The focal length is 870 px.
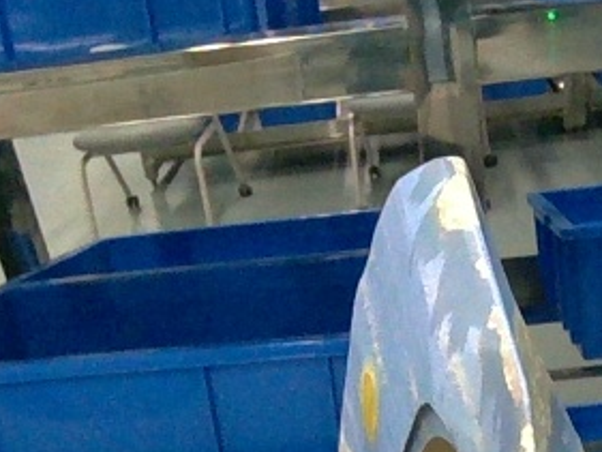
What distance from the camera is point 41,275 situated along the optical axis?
1182mm

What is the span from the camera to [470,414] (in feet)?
0.321

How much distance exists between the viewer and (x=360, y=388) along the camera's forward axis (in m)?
0.164

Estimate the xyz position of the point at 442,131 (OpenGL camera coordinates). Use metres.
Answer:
(0.090, 0.060, -0.550)

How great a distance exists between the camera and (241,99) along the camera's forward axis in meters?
0.585

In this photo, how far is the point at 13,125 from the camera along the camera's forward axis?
0.628 meters

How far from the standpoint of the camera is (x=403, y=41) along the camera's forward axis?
537mm

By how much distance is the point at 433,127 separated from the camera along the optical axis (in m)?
0.552

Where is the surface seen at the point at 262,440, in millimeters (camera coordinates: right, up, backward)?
(-31, -173, -690)

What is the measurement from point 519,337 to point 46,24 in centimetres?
80.2

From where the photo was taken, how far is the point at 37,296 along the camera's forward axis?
1.069 m

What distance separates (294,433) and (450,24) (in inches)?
13.57

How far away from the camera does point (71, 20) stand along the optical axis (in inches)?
32.58

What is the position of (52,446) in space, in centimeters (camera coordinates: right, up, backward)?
(-20.1, -18.0, -71.2)
